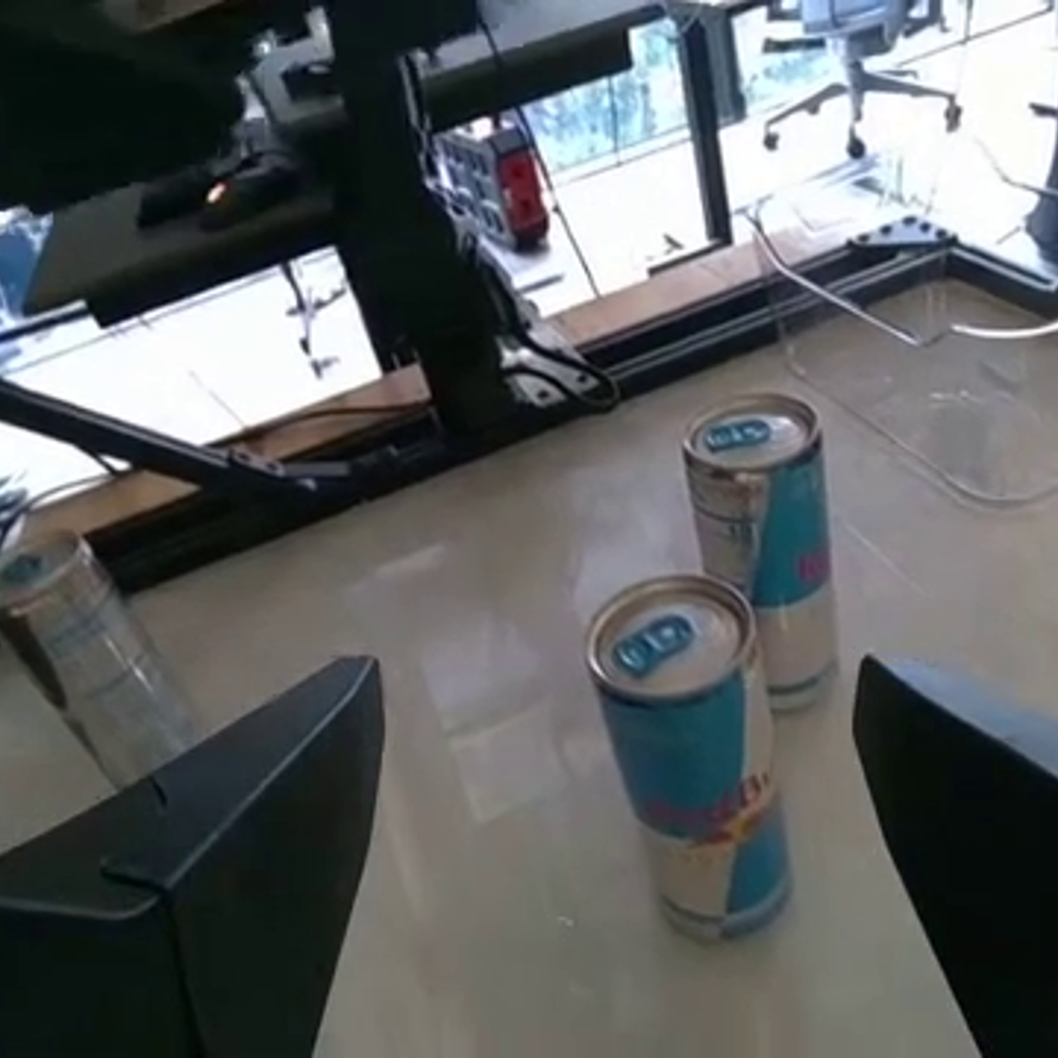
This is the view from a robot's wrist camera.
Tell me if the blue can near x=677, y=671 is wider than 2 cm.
Yes
